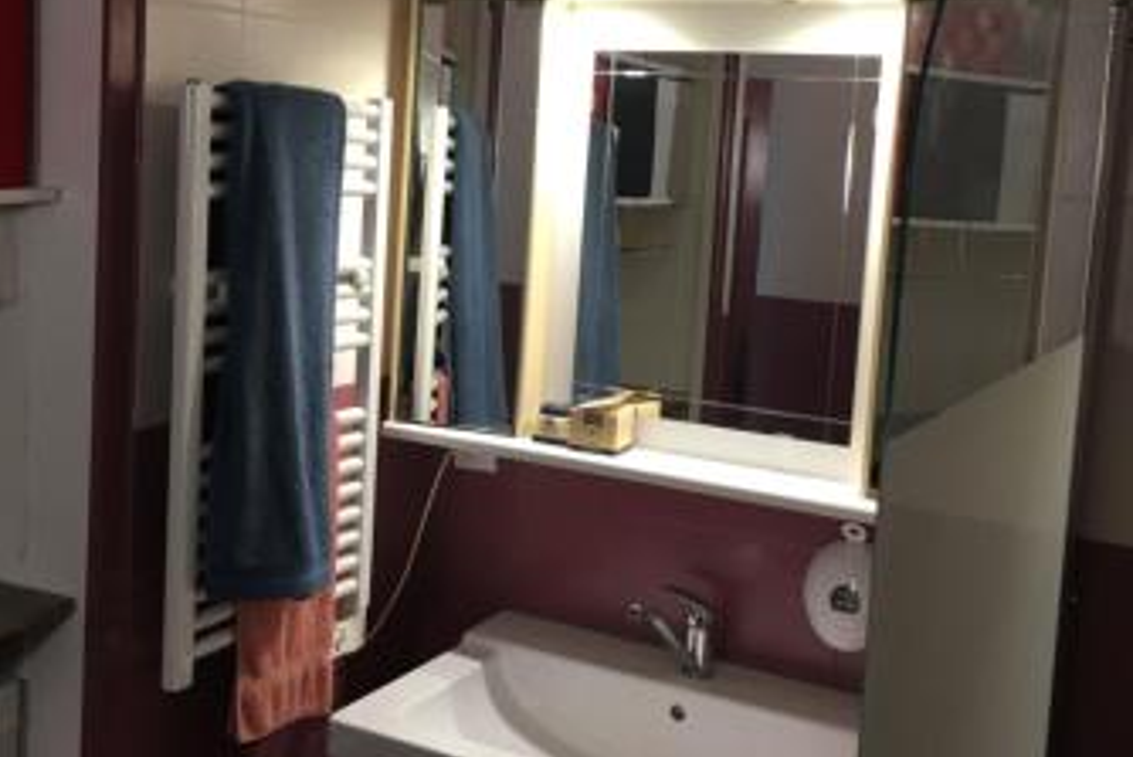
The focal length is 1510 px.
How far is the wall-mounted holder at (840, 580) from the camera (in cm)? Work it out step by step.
Opposite edges: (846, 523), (837, 654)
Real size ≈ 18.6 cm
Size in pixels = √((846 − 837)² + (654 − 523)²) = 131 px
Distance = focal length × real size / size in pixels = 1510 × 18.6 / 131 = 214.4 cm
